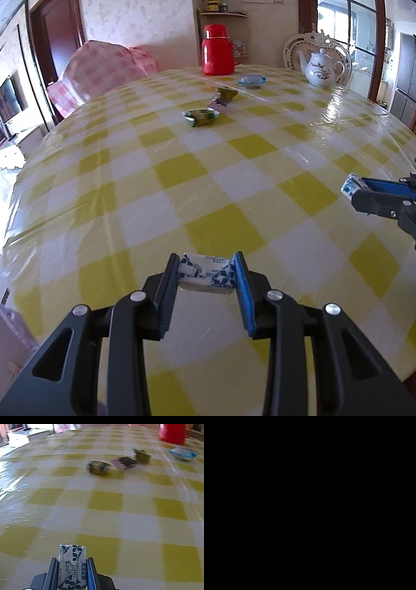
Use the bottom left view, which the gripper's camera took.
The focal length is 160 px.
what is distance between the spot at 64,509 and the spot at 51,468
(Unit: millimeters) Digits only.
189
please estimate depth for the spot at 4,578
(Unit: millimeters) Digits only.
147
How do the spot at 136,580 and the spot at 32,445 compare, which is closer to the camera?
spot at 136,580
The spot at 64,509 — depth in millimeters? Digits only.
251
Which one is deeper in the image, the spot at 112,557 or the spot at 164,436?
spot at 164,436
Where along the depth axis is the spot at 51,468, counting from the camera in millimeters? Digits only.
392
